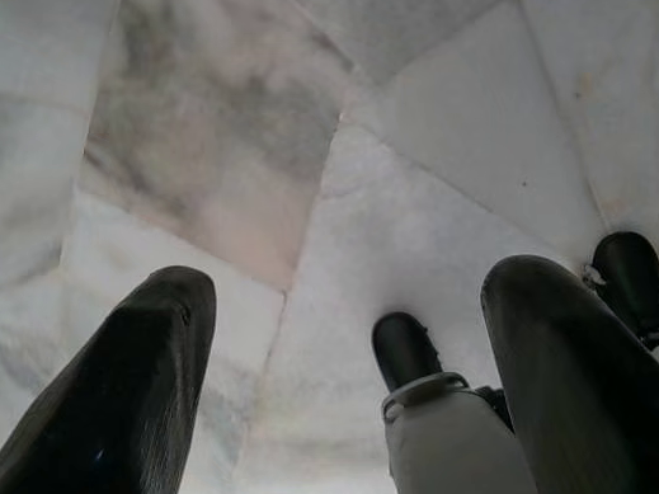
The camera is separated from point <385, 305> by 0.644 m.
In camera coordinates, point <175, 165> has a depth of 0.658 m.
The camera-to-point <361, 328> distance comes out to 0.649 m.
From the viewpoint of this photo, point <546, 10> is 0.611 m away.
